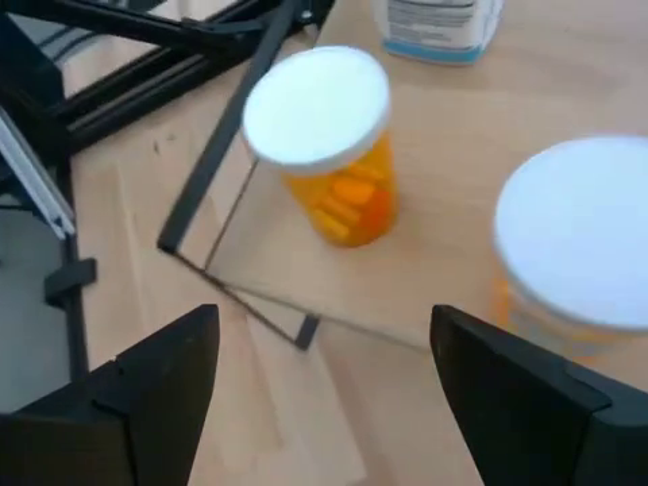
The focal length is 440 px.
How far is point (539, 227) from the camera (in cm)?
9.8
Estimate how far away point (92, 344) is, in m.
0.388
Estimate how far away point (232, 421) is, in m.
0.316
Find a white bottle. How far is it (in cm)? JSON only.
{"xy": [436, 31], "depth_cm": 19.2}
